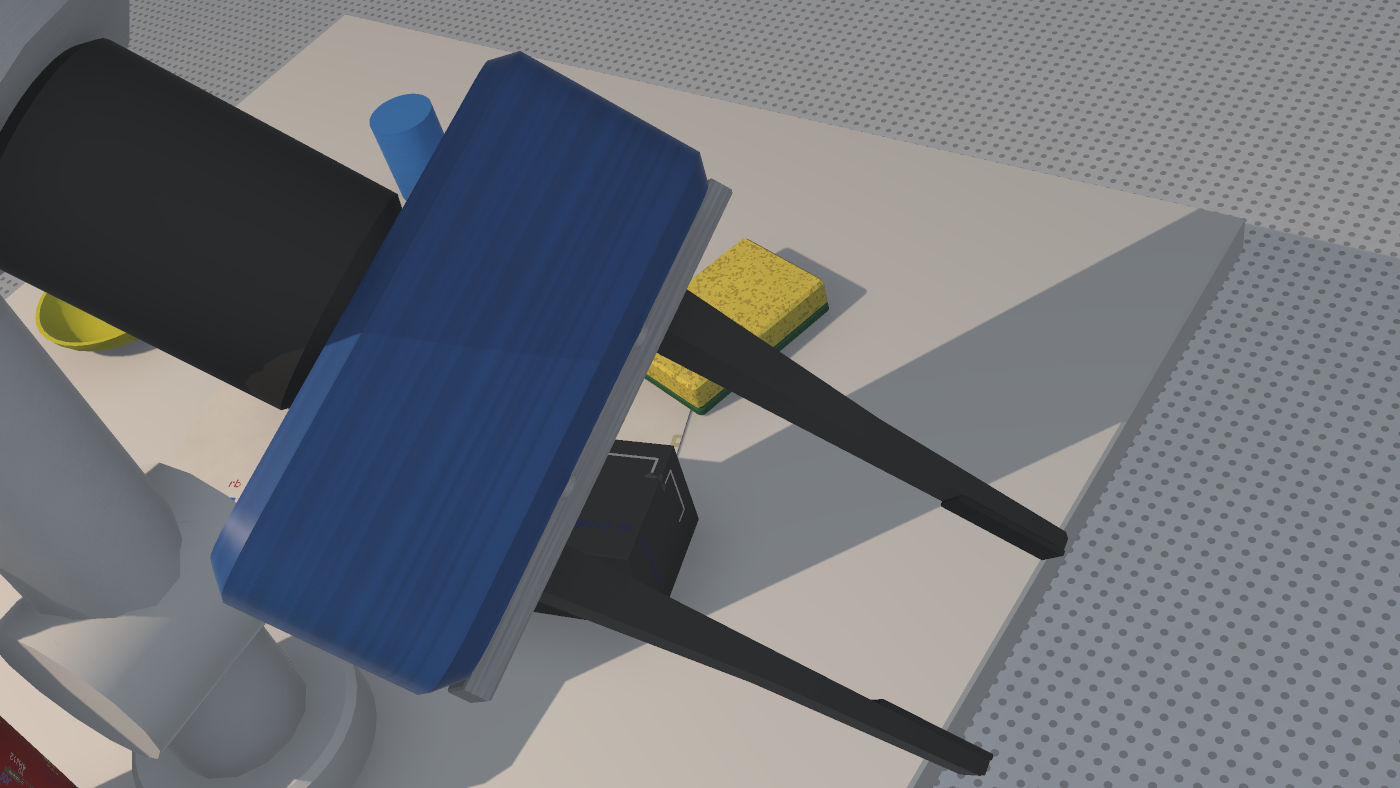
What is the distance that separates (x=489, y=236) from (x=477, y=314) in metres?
0.016

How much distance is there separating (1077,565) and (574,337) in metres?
1.459

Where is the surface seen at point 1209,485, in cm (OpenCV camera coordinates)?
(59.4, 10.7, 168.4)

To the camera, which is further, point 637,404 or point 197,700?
point 637,404

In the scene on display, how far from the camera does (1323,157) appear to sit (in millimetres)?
2013

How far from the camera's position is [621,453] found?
0.755m

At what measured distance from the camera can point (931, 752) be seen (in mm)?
303

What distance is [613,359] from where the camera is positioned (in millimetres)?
282

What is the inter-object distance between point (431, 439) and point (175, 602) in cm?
41.0

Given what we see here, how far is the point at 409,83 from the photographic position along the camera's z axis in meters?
1.169

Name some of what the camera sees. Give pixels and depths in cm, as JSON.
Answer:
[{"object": "cylinder", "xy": [406, 137], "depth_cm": 101.0}]

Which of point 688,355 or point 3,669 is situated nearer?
point 688,355

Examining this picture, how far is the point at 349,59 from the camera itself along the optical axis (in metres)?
1.215

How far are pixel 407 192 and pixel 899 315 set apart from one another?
389mm

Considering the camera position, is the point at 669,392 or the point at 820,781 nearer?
the point at 820,781

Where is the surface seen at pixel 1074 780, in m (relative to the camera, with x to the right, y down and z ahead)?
(0.382, 0.395, 1.476)

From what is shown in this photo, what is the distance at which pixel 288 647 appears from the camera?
29.69 inches

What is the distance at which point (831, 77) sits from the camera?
2385 mm
